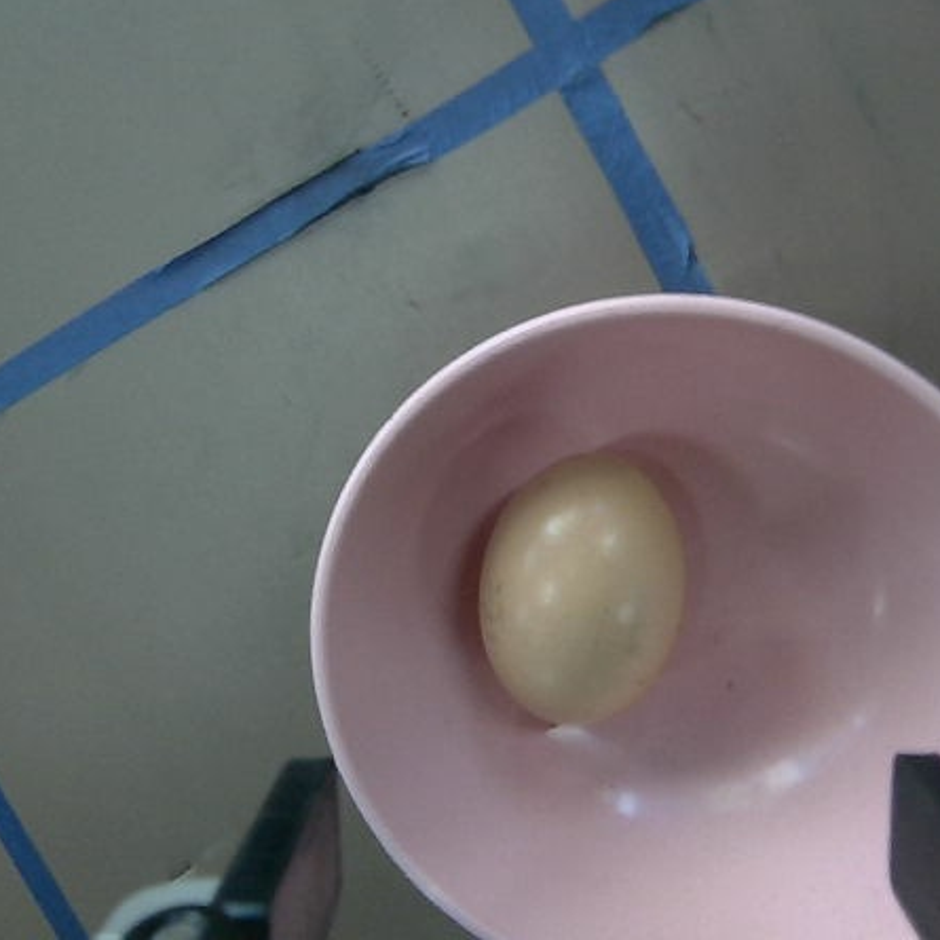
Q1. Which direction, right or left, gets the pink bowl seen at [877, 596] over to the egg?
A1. left

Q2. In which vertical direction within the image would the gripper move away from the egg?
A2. down

